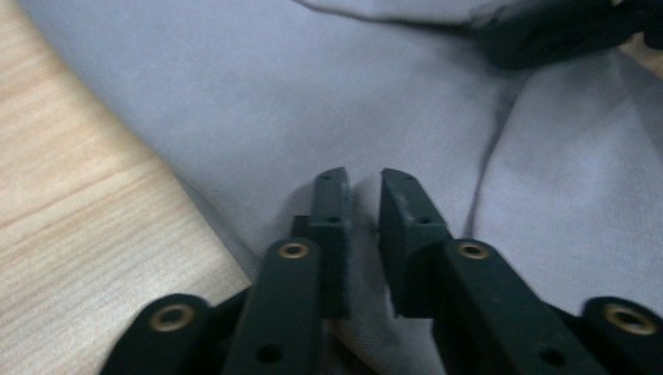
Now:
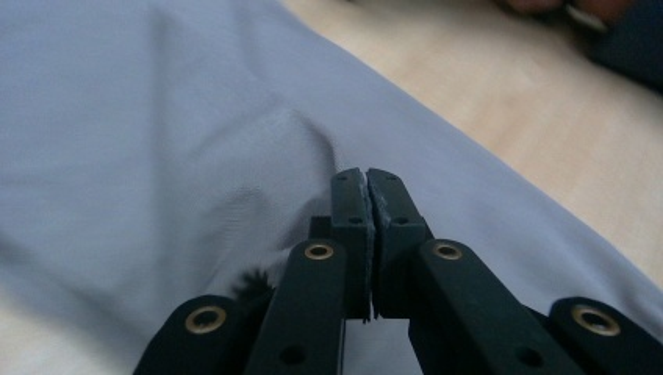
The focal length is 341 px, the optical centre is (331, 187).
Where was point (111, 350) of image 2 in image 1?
out of view
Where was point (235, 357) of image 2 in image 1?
on the gripper
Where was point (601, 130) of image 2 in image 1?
out of view
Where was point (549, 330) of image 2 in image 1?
on the gripper
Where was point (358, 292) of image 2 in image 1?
on the gripper
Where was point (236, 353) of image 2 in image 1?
on the gripper
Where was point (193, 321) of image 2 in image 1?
on the gripper
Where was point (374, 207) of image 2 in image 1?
on the gripper
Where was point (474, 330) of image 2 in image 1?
on the gripper
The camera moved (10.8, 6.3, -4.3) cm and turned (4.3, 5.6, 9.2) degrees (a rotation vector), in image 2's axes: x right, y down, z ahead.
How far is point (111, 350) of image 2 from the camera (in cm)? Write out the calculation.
Same point in image 1: out of view, so can't triangulate
Depth by eye ≈ 9.8 cm
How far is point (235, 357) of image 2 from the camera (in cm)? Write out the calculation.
Same point in image 1: it moves with the camera, so can't triangulate
Depth by eye ≈ 5.4 cm
